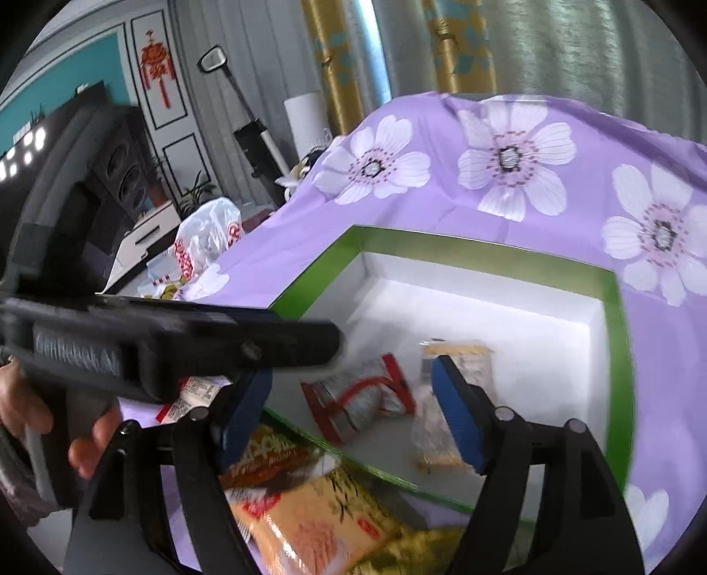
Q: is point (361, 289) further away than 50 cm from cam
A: No.
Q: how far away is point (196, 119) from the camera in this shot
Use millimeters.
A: 1655 mm.
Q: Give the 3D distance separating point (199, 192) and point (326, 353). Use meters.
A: 2.382 m.
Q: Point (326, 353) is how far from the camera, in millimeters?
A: 97 mm.
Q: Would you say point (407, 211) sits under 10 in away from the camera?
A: No.
